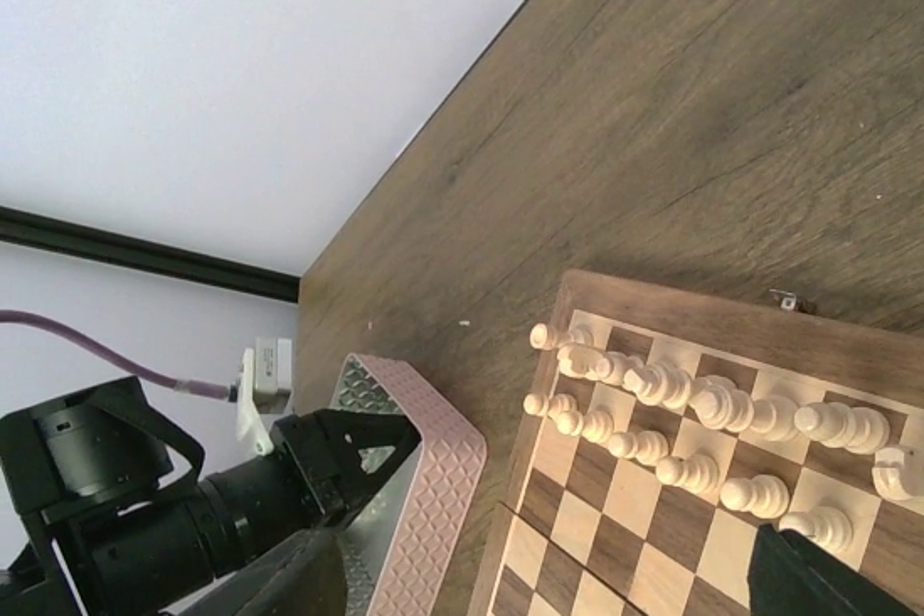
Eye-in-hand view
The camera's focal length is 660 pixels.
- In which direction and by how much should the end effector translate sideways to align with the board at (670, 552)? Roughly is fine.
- 2 inches right, approximately.
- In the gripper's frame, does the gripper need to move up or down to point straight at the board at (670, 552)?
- Move down.
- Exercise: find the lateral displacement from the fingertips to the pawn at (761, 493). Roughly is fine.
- I'd say 3 inches right.
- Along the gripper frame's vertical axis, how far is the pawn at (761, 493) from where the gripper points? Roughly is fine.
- Move 3 inches down.
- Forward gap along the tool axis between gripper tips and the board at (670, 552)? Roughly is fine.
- Close to 6 inches.
